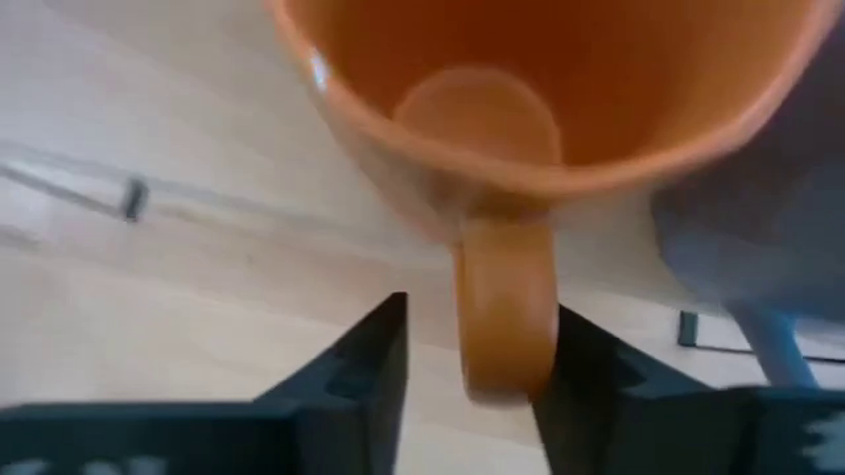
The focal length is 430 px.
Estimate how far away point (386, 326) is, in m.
0.082
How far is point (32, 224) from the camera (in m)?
0.309
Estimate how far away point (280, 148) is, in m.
0.156
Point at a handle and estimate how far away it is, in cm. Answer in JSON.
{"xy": [506, 281], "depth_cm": 6.5}
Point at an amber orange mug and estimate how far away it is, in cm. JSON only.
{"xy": [508, 107], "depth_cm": 12.7}
